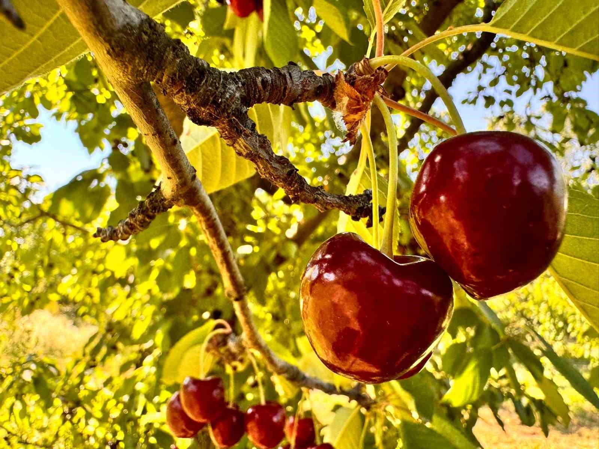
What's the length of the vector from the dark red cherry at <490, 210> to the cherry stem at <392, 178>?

The cherry stem at <392, 178> lies at a distance from the dark red cherry at <490, 210> of about 20mm.

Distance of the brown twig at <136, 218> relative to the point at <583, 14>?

A string stretched from the point at <583, 14> to the brown twig at <136, 218> would measure 91mm.

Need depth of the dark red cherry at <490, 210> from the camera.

The distance from the camera to the dark red cherry at <490, 210> is 84mm.

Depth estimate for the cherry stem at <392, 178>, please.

From the lens, the cherry stem at <392, 178> is about 99mm away.

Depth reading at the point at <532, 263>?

The distance from the camera to the point at <532, 263> is 85mm.

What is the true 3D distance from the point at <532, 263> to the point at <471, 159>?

The distance from the point at <532, 263> to the point at <471, 159> is 18mm.

